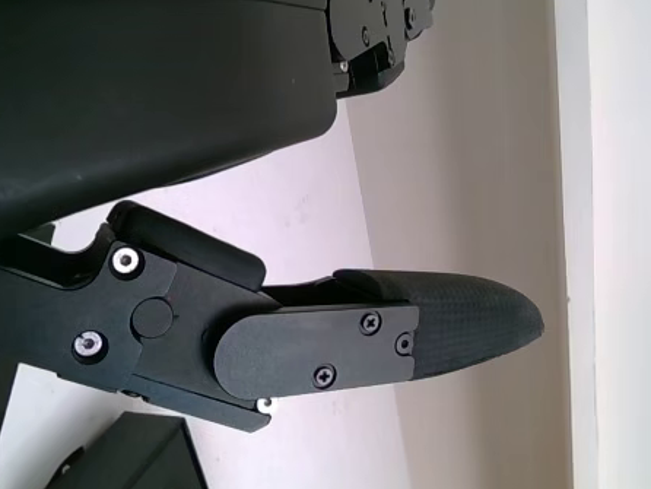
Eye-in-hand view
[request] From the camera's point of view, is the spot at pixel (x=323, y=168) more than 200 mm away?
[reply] yes
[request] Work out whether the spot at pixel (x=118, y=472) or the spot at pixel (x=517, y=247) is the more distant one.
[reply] spot at pixel (x=517, y=247)
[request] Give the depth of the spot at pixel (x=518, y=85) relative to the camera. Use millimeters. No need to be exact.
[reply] 445
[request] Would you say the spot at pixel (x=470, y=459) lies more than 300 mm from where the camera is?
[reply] yes
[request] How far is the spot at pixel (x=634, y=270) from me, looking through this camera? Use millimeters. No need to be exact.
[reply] 506
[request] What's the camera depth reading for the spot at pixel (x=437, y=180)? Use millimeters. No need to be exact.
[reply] 493
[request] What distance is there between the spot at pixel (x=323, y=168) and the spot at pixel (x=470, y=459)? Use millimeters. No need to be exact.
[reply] 364
